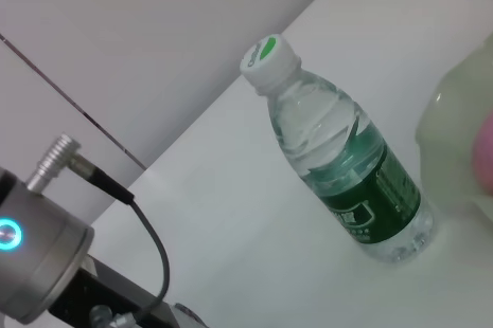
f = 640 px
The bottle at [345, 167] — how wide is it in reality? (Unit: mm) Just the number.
57
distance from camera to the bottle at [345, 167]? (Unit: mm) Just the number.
396
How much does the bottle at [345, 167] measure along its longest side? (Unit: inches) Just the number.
7.0
